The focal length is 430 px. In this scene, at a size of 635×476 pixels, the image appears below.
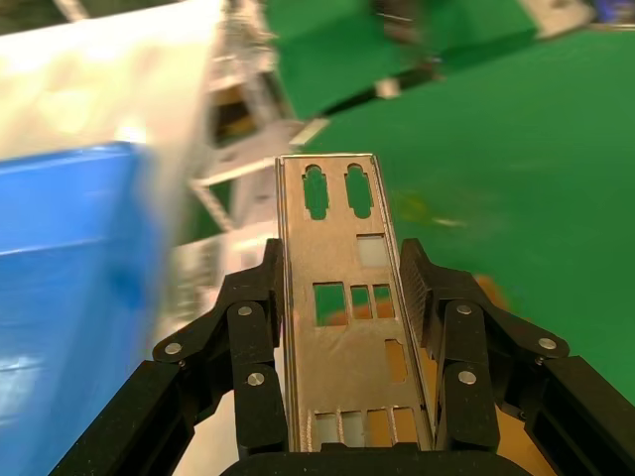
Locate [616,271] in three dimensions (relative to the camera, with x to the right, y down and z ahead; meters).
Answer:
(0.320, 0.036, 0.461)

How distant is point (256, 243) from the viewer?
2.708ft

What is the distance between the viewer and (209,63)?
441mm

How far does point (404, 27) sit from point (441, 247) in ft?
2.938

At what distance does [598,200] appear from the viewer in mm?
523

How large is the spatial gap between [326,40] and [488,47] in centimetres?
46.5

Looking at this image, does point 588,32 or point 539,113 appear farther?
point 588,32

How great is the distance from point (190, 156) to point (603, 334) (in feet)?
1.393

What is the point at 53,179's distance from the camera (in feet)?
0.865

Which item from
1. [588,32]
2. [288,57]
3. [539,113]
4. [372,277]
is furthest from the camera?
[288,57]

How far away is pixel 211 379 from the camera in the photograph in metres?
0.112

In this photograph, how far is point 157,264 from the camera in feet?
0.864

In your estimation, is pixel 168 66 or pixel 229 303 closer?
pixel 229 303

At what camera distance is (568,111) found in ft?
2.080

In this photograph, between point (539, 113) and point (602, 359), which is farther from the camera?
point (539, 113)

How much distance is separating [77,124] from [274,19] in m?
0.977

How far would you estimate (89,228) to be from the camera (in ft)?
0.945

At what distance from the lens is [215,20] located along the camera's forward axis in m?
0.504

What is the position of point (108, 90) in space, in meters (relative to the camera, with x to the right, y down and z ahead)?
(-0.221, -0.156, 0.455)

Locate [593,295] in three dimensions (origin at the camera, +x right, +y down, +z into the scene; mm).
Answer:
(290, 60, 452)

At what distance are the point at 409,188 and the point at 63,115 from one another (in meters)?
0.440

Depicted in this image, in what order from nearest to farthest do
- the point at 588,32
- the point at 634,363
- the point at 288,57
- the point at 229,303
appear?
the point at 229,303 → the point at 634,363 → the point at 588,32 → the point at 288,57

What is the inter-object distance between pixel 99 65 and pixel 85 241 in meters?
0.298
